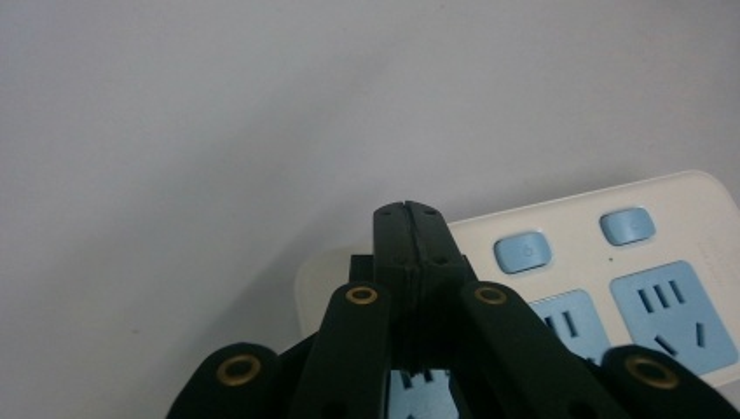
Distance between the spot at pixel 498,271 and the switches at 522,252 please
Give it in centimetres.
1.1 centimetres.

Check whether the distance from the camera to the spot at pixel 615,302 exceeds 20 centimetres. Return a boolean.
False

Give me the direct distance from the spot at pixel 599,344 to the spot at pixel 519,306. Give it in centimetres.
7.4 centimetres.

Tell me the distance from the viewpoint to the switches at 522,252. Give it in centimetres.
12.7 centimetres.

